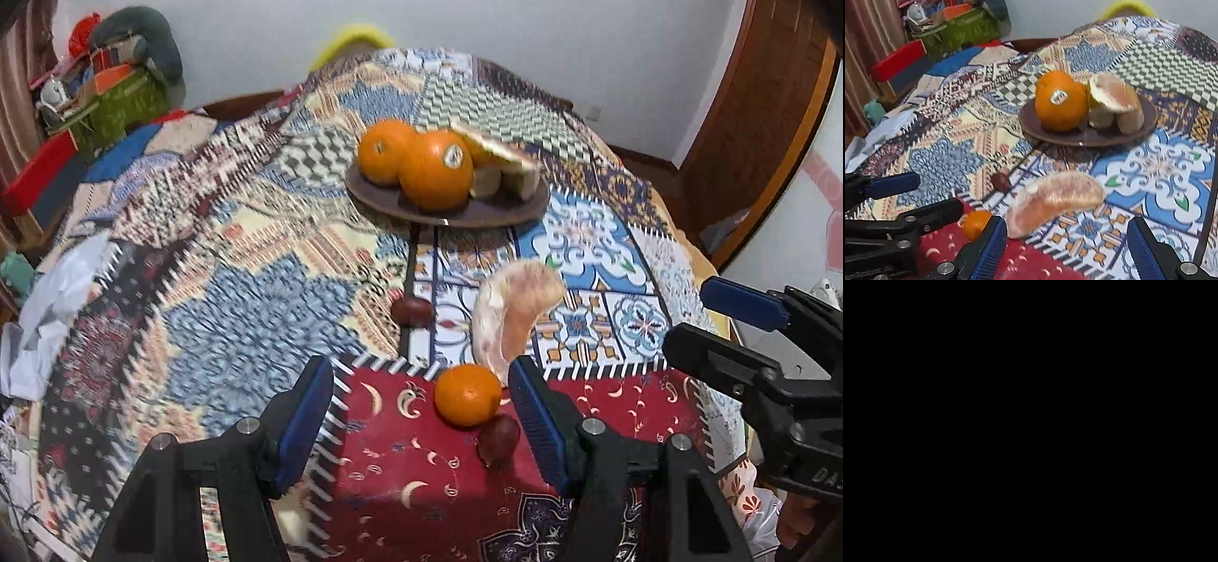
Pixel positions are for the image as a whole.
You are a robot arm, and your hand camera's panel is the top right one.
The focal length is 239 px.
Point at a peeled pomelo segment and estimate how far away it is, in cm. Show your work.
Position in the image: (1057, 202)
Opposite edges: (1041, 178), (1057, 216)
Apparent span = √((1057 − 1041)² + (216 − 178)²) = 41 px
True span ≈ 4.1 cm
Distance from the camera = focal length × true span ÷ apparent span = 239 × 4.1 ÷ 41 = 23.9 cm
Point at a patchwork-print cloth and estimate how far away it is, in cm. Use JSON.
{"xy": [1157, 174], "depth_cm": 24.0}
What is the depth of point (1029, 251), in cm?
19.8
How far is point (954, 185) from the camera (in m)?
0.259
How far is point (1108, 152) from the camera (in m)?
0.274
